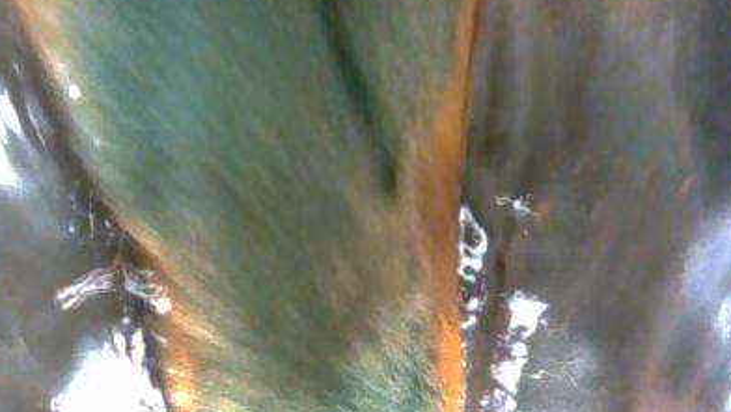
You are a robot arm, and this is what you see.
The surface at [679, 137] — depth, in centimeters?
Roughly 10.3 centimeters.

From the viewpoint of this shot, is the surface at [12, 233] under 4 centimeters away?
no

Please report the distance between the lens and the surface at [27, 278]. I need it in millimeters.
It's about 102 millimeters away.

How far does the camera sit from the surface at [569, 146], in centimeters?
Close to 10.3 centimeters.

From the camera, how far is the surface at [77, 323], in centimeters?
Maybe 10.7 centimeters.

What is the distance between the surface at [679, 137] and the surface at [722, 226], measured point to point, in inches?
Just about 0.8 inches.

